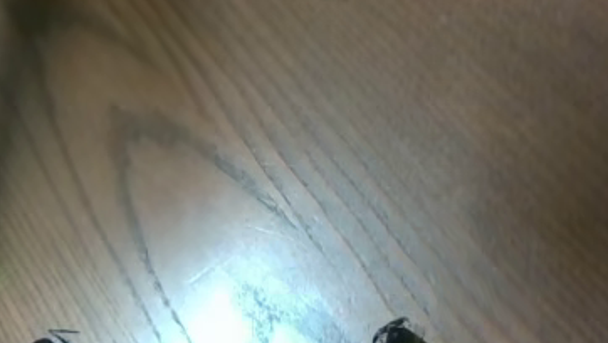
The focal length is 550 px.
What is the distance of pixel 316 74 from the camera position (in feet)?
0.77

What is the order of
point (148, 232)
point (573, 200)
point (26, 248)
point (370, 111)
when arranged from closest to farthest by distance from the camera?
point (573, 200), point (370, 111), point (148, 232), point (26, 248)

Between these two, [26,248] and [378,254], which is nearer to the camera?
[378,254]

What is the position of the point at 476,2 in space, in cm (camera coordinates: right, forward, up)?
(6.3, 22.0, 6.3)

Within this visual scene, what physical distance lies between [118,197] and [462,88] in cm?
16.2

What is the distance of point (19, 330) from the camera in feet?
0.90

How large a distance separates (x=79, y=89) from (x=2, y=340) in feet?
0.48

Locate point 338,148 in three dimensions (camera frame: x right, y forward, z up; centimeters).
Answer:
(1.3, 23.2, 0.9)

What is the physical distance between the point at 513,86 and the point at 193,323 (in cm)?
16.4

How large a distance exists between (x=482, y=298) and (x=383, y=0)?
12.2 cm

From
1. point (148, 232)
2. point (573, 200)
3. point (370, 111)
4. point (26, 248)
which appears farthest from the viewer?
point (26, 248)

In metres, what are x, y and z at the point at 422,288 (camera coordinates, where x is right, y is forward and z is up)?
(0.044, 0.220, -0.045)

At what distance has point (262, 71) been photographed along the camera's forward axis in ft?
0.80

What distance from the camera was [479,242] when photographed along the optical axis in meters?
0.21

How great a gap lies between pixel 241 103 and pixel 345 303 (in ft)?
0.32

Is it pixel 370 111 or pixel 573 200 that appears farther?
pixel 370 111

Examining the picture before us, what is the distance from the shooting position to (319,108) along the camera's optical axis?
235 millimetres

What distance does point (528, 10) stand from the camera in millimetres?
216

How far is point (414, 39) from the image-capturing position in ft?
0.74

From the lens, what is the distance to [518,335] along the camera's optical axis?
21.0cm

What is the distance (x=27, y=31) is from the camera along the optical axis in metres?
0.28

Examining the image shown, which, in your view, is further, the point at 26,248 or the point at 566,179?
the point at 26,248

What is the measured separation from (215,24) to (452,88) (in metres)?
0.11
